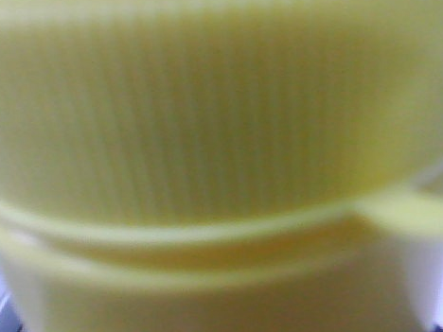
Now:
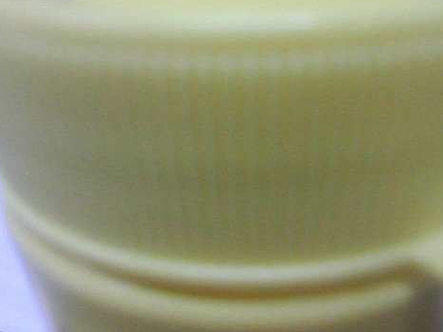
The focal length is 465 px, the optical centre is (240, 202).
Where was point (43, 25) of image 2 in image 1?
out of view
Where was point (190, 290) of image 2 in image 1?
moved
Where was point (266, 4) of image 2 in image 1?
out of view
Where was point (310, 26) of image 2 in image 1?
out of view
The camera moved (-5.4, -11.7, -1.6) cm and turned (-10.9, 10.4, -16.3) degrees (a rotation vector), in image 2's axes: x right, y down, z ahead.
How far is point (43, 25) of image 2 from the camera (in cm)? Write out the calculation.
Same point in image 1: out of view, so can't triangulate
Depth ≈ 8.2 cm
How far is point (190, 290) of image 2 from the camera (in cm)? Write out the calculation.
Same point in image 1: it moved, so can't triangulate
Depth ≈ 6.9 cm
